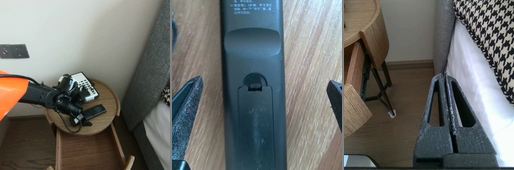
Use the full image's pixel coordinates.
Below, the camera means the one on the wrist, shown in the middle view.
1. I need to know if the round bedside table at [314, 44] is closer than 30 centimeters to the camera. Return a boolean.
true
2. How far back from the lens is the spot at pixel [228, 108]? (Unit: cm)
11.8 centimeters
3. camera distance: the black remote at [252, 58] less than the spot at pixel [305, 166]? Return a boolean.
true
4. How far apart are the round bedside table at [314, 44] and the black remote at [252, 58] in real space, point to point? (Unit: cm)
6.5 centimeters
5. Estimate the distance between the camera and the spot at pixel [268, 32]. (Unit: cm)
11.6 centimeters
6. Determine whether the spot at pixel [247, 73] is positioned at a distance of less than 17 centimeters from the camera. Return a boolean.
true
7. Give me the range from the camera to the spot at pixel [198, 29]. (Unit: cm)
14.5 centimeters
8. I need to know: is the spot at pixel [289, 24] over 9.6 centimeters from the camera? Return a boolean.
true
